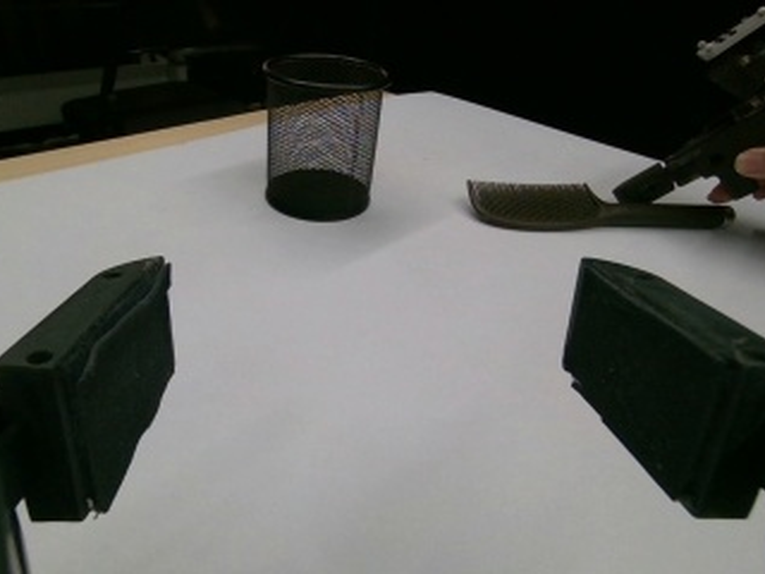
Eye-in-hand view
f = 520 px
how far is it the comb at (517,206) to the cup at (323,87)
Roughly is fine. Answer: 185 millimeters
Which of the cup at (323,87) and the comb at (517,206) is at the front, depth-wise? Answer: The cup
Actual length of the cup at (323,87), please. Roughly is fine. Answer: 126 millimeters
Could a parallel gripper set to 40 millimeters close around the cup at (323,87)? Reply YES or NO. Answer: NO
